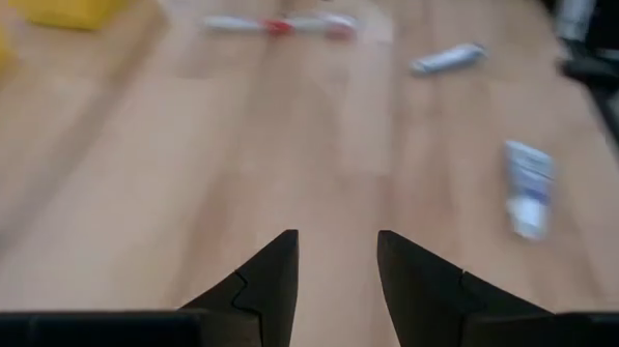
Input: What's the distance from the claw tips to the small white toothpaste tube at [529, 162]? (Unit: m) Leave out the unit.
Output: 0.235
